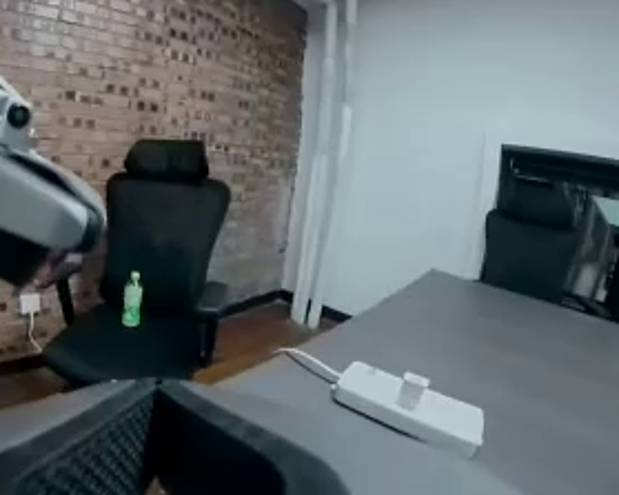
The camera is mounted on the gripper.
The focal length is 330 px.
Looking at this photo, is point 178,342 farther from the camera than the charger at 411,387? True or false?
True
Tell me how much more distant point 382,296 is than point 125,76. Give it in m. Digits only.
1.058
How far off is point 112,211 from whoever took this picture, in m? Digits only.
1.098
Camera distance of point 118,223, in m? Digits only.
1.100
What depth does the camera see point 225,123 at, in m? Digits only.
1.810
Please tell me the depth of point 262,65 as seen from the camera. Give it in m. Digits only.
1.983
